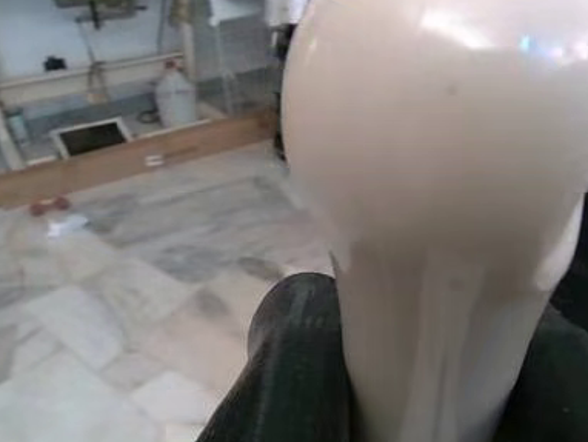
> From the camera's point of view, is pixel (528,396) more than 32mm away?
Yes.
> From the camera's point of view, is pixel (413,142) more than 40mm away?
Yes.
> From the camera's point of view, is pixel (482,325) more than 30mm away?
Yes.
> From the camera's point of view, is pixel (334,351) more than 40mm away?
Yes.
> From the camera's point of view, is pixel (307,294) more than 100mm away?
No.
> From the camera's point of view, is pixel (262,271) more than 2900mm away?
No.
